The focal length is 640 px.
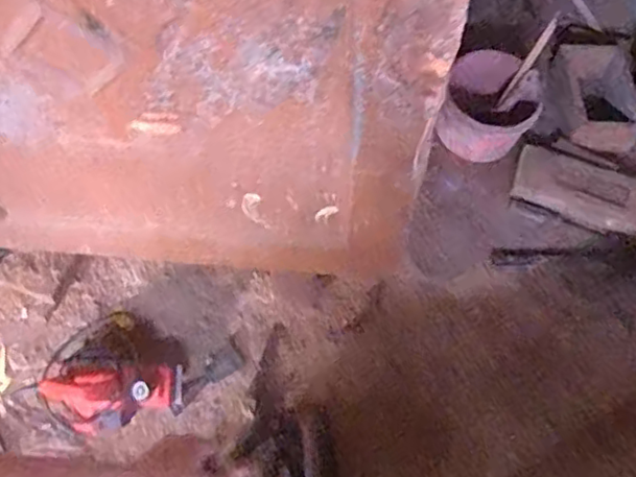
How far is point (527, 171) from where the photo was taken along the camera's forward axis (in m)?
1.391

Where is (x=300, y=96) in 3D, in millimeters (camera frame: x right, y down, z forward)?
(-20, -163, 719)

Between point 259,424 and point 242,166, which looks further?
point 259,424

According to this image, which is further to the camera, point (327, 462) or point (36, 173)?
point (327, 462)

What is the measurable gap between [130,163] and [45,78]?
195 millimetres

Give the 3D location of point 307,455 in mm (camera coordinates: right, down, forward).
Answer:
(-21, 416, 1297)

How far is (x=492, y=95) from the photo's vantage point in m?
1.411

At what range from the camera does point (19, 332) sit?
4.363ft

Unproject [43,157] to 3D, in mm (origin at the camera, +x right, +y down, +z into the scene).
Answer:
(-391, -118, 904)

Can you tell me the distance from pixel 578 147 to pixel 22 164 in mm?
1093

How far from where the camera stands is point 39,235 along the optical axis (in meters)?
1.185

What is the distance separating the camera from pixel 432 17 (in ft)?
1.862

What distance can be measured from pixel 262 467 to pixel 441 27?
97.2cm

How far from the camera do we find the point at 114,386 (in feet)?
4.022

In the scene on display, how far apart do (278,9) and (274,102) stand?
0.511 feet

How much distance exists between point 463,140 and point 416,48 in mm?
857

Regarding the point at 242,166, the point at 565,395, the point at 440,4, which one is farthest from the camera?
the point at 565,395

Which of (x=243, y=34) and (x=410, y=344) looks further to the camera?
(x=410, y=344)

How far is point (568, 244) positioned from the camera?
4.392 feet

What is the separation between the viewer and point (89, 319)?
133.9 centimetres

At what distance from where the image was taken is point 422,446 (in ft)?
4.224

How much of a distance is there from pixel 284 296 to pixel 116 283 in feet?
1.155

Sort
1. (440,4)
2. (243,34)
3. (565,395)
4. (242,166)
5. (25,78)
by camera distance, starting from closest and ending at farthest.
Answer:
(440,4)
(243,34)
(25,78)
(242,166)
(565,395)
